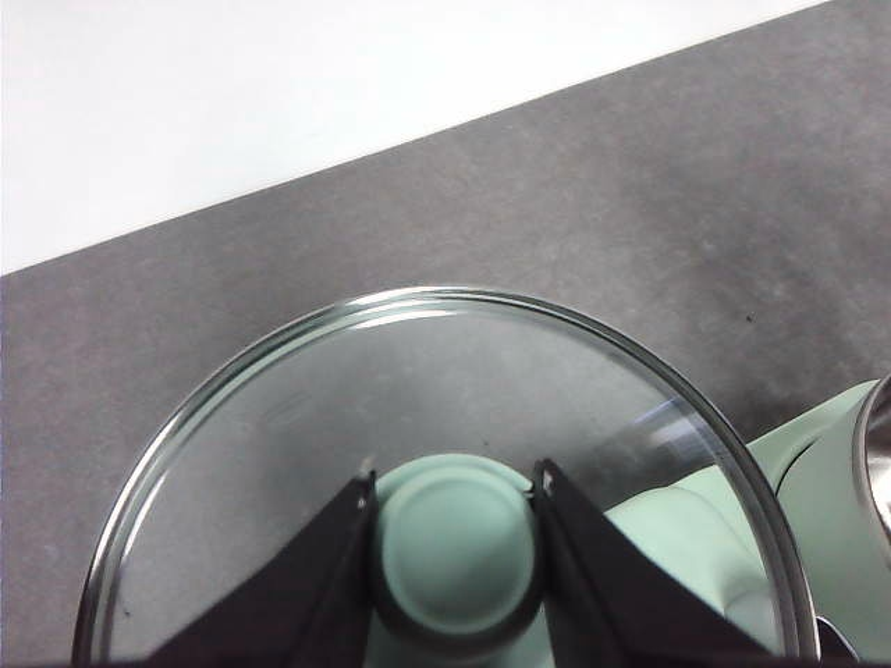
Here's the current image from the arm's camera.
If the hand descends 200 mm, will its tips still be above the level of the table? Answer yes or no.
Yes

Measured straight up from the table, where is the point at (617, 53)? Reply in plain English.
It's 19 mm up.

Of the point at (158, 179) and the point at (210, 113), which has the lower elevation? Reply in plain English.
It's the point at (158, 179).

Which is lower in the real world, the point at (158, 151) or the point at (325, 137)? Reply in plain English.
It's the point at (325, 137).

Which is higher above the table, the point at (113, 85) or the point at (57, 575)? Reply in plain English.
The point at (113, 85) is higher.

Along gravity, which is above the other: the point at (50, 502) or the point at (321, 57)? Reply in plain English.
The point at (321, 57) is higher.

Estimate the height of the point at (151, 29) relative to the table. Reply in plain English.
It's 161 mm up.

